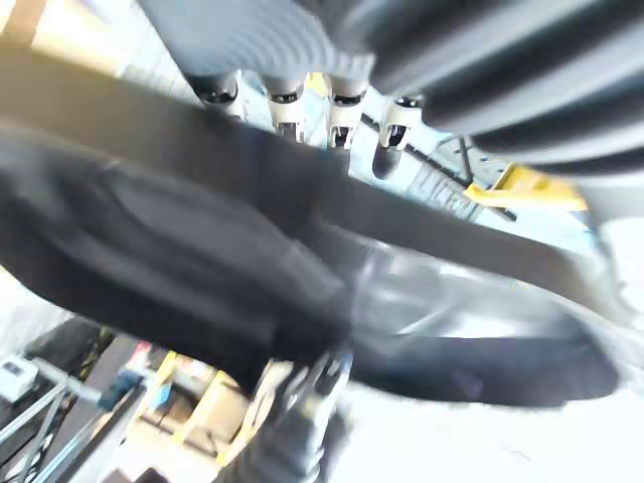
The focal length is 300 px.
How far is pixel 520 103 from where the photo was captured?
6.4 centimetres

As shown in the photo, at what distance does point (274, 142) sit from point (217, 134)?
0.018 m

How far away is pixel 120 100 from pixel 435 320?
218mm

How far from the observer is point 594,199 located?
0.304ft

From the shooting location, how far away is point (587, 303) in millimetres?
129

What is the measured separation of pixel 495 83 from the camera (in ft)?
0.210

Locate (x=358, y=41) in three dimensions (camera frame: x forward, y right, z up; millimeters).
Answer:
(53, 5, 36)

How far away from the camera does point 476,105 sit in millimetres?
69

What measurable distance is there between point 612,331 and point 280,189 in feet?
0.532

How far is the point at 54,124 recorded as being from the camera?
0.346ft

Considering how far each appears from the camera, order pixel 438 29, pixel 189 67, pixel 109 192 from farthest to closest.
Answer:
pixel 109 192 > pixel 189 67 > pixel 438 29

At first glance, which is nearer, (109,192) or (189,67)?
(189,67)

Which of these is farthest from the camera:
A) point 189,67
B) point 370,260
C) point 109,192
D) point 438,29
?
point 370,260

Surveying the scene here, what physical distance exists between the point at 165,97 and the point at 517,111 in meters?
0.103

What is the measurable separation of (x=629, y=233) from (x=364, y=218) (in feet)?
0.294

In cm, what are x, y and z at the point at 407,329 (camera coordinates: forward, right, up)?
(23.9, 6.0, -6.3)

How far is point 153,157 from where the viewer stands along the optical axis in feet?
0.309

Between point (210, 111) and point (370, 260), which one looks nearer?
point (210, 111)

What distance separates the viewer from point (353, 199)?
98mm

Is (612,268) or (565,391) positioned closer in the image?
(612,268)

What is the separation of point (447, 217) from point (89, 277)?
0.227 metres

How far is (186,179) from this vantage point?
92mm

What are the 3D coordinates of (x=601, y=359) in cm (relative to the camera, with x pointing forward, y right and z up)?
(19.4, 17.3, -7.1)
